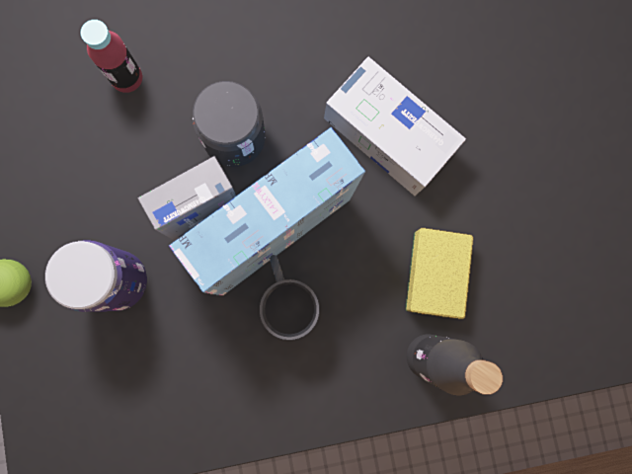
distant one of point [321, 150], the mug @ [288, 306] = The mug @ [288, 306].
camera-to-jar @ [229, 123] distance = 0.691 m.
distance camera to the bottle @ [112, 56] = 0.698 m.
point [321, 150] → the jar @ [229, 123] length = 0.137 m.
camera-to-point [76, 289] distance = 0.624 m.
